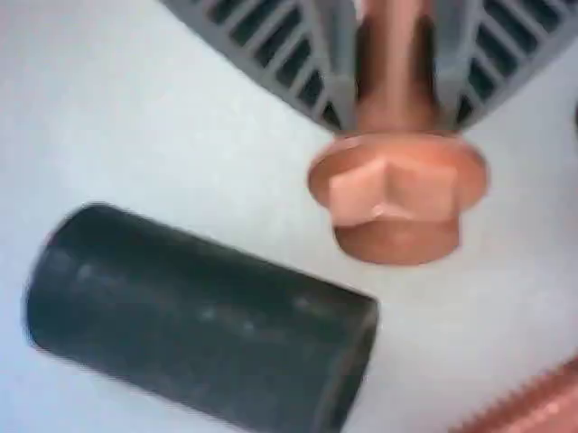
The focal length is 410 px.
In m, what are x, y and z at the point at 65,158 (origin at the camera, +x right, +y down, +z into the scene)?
(-0.057, -0.014, 0.111)

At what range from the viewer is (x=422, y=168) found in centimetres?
8.3

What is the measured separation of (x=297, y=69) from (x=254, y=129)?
29 millimetres

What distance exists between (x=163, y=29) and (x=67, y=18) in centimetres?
2.3

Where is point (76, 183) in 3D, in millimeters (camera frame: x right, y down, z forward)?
(-56, -8, 114)

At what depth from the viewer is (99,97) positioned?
10.4cm

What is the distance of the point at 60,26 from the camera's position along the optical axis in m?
0.097

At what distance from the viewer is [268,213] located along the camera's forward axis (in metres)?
0.117

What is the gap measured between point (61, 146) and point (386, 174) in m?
0.084

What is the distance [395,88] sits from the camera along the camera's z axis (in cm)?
8.7

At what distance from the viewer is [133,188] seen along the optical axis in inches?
4.51

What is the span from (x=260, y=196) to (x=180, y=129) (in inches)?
1.10

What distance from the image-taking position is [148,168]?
11.1cm

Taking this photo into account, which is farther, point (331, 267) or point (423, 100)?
point (331, 267)

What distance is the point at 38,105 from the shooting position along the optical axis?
0.105m

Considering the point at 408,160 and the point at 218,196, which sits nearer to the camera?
the point at 408,160
